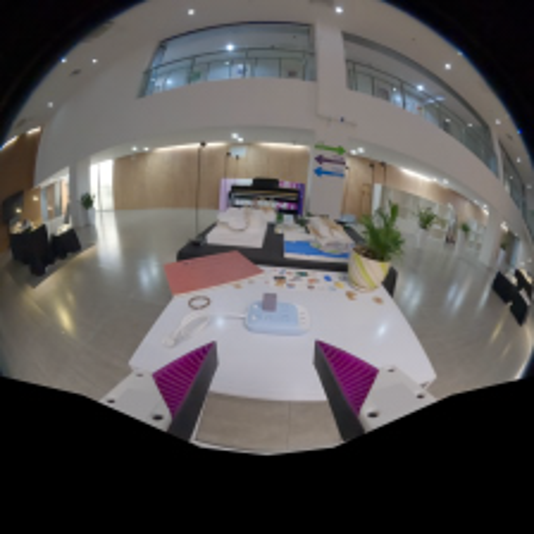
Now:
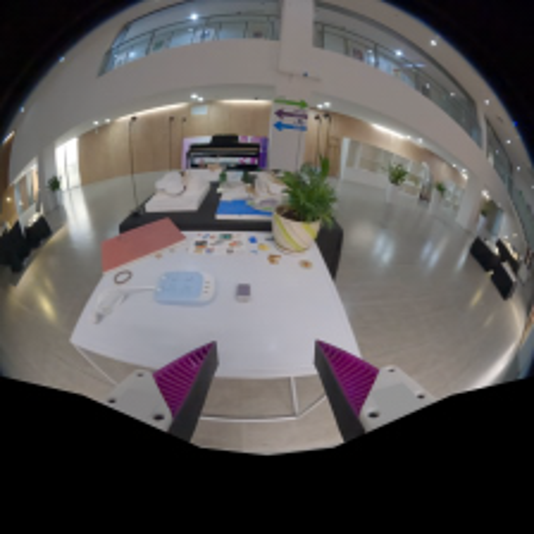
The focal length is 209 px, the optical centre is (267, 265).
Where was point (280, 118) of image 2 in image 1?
[320, 163]
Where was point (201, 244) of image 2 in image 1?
[280, 279]
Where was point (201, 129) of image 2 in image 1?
[239, 171]
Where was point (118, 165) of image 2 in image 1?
[154, 197]
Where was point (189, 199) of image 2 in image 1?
[253, 235]
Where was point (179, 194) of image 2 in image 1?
[242, 230]
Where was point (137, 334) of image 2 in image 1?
[231, 362]
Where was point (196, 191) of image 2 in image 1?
[259, 229]
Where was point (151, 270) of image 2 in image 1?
[233, 299]
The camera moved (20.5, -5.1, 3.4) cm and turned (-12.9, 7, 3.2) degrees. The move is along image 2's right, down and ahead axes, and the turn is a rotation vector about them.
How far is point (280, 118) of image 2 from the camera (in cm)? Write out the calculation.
Match in image 1: (320, 163)
Lens distortion: too large to triangulate
Depth ≈ 293.7 cm
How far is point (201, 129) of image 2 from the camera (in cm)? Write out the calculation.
Match in image 1: (239, 171)
Lens distortion: too large to triangulate
Depth ≈ 454.5 cm
